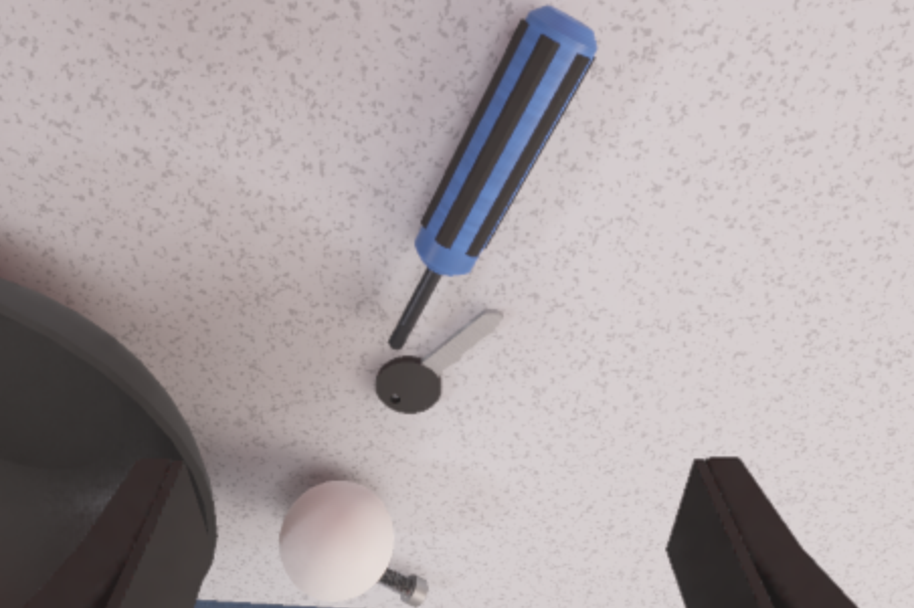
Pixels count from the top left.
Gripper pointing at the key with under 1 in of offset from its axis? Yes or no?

no

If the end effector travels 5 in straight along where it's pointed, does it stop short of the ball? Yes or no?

no

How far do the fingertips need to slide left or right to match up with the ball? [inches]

1.4 in to the left

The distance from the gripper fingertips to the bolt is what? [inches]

7.9 in

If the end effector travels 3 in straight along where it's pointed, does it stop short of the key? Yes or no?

yes

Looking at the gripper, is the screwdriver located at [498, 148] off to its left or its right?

right

